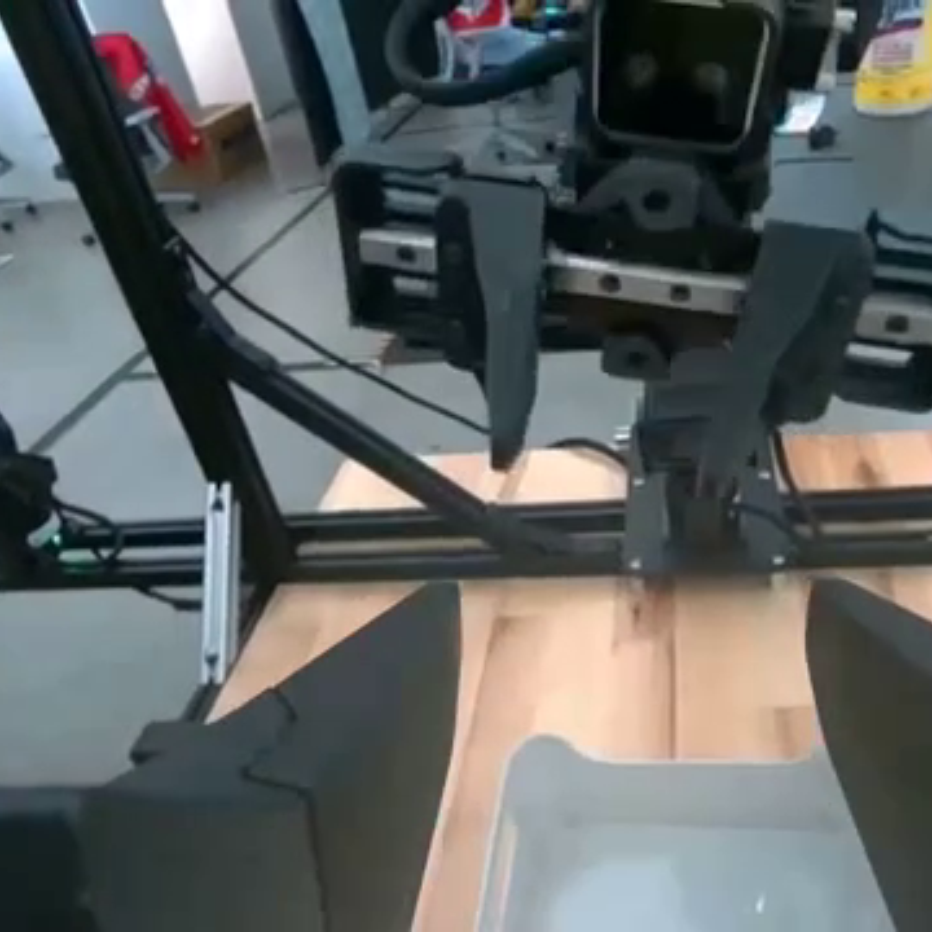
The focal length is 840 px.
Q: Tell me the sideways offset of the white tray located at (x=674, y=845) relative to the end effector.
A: right by 5.3 centimeters
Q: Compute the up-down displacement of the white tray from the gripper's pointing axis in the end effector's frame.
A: down by 30.5 centimeters
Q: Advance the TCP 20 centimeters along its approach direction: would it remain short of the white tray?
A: yes
